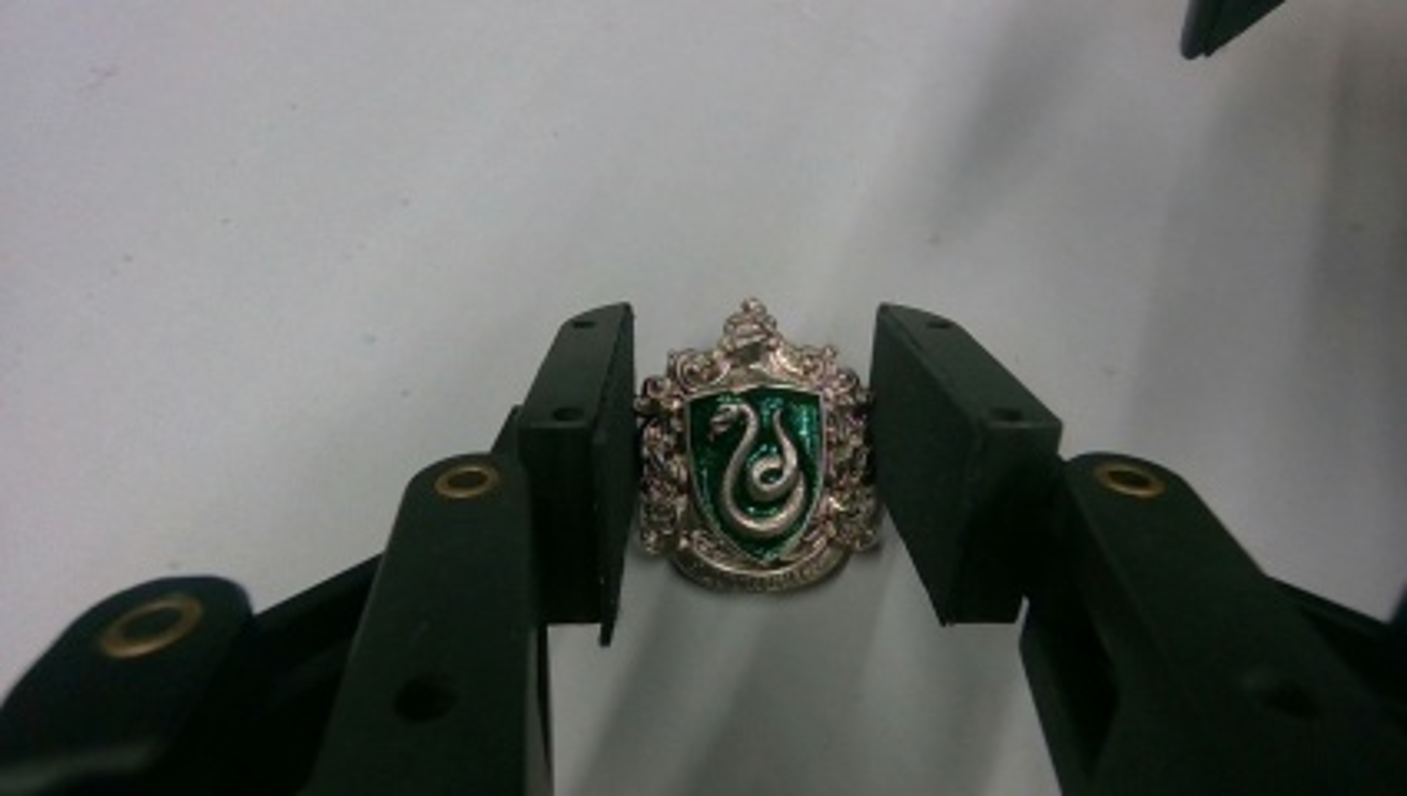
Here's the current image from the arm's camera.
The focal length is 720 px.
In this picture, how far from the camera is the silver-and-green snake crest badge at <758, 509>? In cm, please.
Roughly 9.1 cm from the viewpoint.
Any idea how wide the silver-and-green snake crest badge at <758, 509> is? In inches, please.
1.1 in, roughly.
